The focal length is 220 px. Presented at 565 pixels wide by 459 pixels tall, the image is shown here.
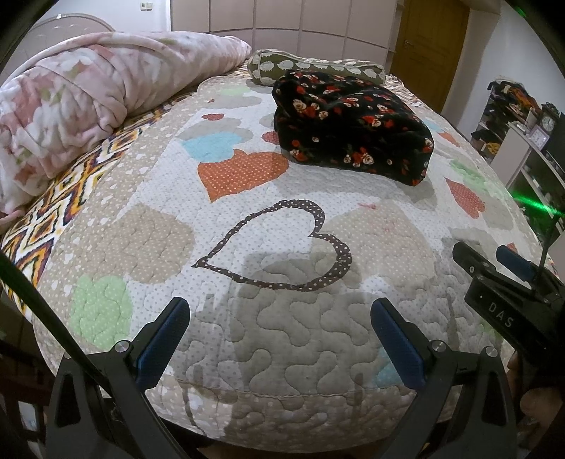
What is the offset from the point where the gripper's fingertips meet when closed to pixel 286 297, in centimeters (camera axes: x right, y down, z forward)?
(0.4, 0.9, 2.3)

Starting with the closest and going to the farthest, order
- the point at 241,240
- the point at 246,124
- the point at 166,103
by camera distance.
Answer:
the point at 241,240
the point at 246,124
the point at 166,103

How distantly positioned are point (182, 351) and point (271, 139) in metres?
0.289

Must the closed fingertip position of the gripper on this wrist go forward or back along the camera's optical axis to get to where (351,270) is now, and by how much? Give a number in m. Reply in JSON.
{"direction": "forward", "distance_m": 0.041}

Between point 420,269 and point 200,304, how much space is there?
193 mm

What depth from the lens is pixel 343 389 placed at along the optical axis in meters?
0.115

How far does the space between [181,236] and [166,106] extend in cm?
47.5

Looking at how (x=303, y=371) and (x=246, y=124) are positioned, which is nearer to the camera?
(x=303, y=371)

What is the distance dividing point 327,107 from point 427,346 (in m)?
0.242

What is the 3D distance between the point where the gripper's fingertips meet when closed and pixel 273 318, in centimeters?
2.5

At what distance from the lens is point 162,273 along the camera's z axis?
15.6 cm

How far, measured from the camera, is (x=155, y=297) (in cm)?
14.1

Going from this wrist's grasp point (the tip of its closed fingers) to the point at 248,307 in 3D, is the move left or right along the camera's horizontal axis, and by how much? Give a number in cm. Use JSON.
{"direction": "left", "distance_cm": 2.3}

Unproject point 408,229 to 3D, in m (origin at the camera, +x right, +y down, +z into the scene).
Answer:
(0.136, -0.008, 0.204)

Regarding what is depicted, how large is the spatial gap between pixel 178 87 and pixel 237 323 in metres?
0.622

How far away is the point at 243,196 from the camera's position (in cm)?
22.4

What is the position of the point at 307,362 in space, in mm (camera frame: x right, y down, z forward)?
(18, 82, 125)

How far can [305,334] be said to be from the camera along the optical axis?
0.137m

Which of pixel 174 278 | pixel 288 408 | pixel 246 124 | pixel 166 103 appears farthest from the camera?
pixel 166 103

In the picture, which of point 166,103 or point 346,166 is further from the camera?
point 166,103

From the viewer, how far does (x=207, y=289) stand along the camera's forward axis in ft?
0.498

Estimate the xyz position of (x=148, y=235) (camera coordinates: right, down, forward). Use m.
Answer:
(-0.126, -0.001, 0.180)

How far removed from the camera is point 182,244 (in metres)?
0.177

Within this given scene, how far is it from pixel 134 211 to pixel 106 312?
117mm

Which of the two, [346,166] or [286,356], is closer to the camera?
[286,356]

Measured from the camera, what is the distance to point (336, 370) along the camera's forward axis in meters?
0.122

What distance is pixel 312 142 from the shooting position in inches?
9.40
